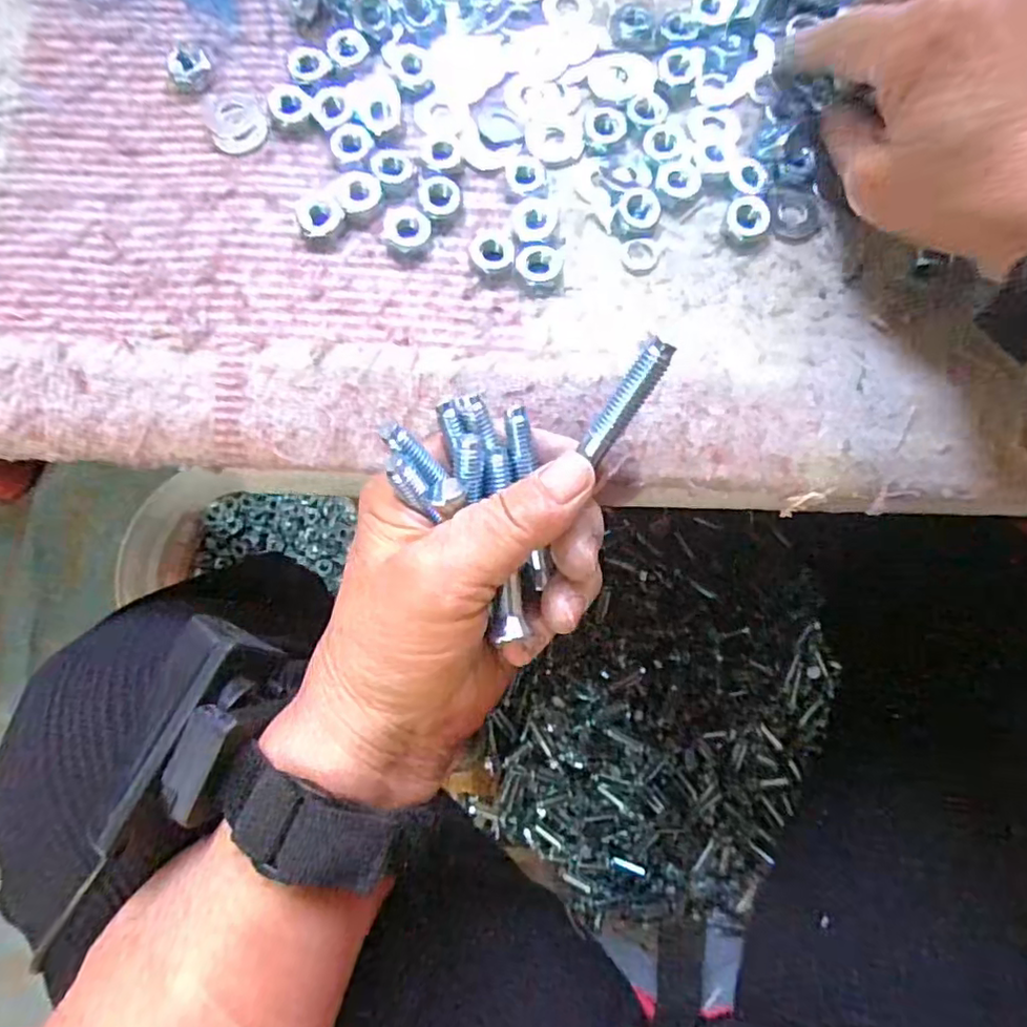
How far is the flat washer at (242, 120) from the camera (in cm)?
24.3
